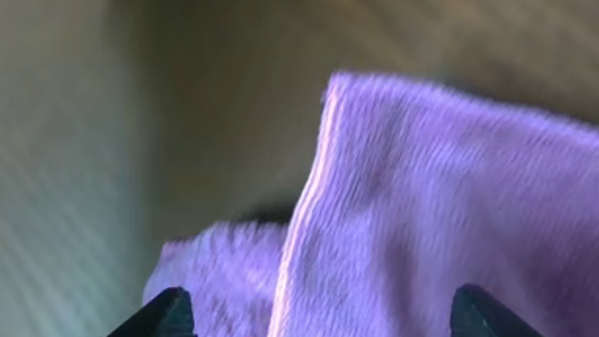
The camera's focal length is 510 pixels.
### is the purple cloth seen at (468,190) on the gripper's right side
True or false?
true

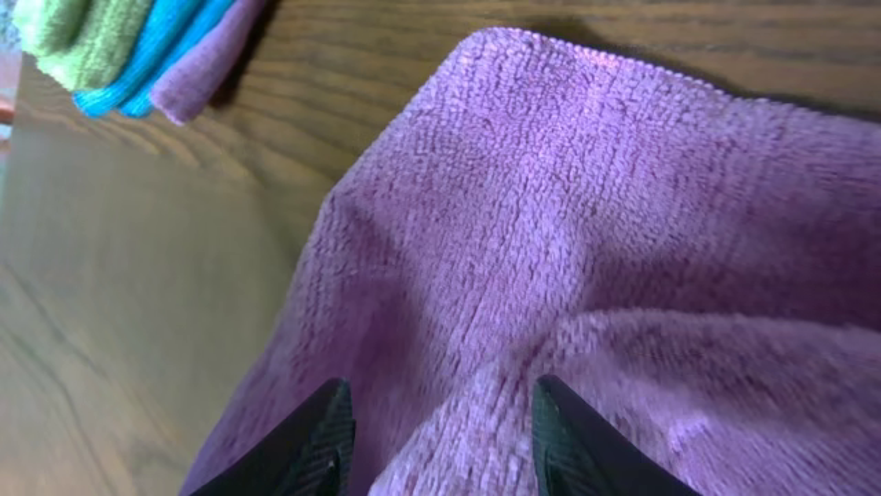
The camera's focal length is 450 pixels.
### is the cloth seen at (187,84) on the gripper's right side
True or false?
false

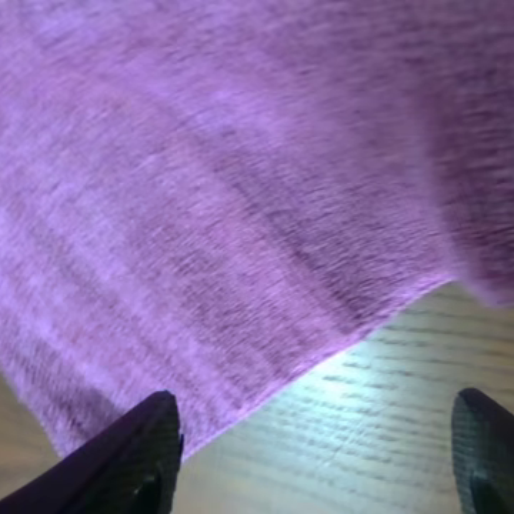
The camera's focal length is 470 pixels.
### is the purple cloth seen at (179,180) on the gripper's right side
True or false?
false

